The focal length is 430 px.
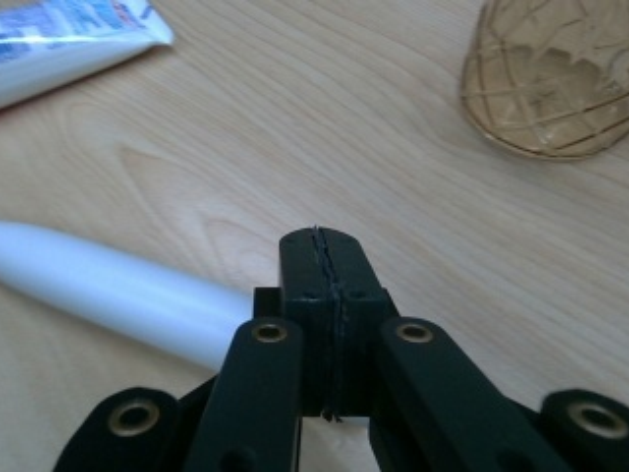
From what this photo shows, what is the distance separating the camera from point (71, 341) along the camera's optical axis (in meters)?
0.14

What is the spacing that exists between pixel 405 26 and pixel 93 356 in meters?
0.21

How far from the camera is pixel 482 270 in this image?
15.5cm

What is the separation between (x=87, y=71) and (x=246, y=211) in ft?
0.37

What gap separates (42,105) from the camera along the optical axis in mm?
195

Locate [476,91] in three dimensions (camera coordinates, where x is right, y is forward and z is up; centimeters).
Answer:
(6.5, 17.7, 5.8)

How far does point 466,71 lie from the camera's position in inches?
7.25

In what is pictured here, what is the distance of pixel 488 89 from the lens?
0.17m

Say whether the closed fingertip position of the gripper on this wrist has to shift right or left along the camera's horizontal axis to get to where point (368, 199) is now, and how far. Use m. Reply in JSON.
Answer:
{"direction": "right", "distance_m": 0.022}

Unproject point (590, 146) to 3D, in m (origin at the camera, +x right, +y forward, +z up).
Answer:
(0.103, 0.169, 0.034)

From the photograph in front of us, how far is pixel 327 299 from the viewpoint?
0.08 metres

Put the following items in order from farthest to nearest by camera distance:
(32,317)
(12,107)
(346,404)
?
(12,107), (32,317), (346,404)

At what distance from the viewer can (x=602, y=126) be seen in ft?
0.52

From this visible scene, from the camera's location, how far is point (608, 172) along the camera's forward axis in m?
0.17

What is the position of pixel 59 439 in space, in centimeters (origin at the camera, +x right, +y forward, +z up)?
(-7.9, 12.5, -6.3)

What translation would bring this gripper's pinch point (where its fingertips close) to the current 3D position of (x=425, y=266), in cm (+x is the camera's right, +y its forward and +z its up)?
(4.0, 4.3, -0.4)

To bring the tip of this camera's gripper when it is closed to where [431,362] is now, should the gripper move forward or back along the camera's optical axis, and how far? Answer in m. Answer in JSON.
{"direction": "back", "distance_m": 0.048}

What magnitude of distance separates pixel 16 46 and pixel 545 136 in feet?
0.73

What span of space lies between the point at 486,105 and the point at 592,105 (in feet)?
0.12

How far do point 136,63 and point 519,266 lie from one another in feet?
0.64

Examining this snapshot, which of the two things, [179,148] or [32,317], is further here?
[179,148]

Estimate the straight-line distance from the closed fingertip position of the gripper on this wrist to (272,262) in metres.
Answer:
0.05

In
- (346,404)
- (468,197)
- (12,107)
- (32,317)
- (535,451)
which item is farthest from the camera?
(12,107)

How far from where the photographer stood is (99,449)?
0.159 ft

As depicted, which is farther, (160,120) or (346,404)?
(160,120)
